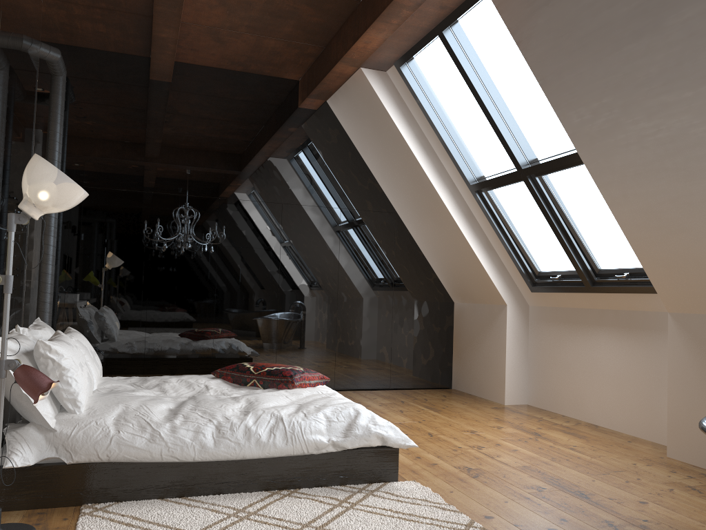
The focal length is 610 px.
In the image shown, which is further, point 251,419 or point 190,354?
point 190,354

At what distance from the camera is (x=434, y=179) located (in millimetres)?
5956

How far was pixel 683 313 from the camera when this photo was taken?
4.18m

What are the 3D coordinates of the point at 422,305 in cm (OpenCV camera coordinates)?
(80, 47, 707)

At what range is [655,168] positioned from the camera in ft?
11.9

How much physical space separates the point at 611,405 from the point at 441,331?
7.71ft

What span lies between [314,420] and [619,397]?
2.96m

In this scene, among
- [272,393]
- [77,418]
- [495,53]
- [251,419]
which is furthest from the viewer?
[495,53]

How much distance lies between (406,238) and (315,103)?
1.81m

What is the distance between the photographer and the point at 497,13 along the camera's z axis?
170 inches

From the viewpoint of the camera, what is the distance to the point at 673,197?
3660 millimetres

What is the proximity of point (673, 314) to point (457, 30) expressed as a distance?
2641 mm

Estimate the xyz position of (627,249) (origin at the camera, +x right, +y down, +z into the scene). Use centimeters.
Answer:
(211, -12, 471)

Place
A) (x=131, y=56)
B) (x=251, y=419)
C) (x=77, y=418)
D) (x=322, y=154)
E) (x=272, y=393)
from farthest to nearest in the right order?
(x=322, y=154), (x=131, y=56), (x=272, y=393), (x=251, y=419), (x=77, y=418)

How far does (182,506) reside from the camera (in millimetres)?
2907

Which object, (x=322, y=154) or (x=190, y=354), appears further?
(x=322, y=154)

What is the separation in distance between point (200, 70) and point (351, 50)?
2.03 metres

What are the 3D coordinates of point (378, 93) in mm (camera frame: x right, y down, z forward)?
(245, -1623, 5792)

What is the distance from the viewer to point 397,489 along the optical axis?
3265 millimetres

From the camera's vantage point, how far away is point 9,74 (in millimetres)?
3987

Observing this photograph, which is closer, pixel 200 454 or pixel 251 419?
pixel 200 454

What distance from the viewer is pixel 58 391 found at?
3.01m

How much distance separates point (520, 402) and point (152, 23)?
16.0ft
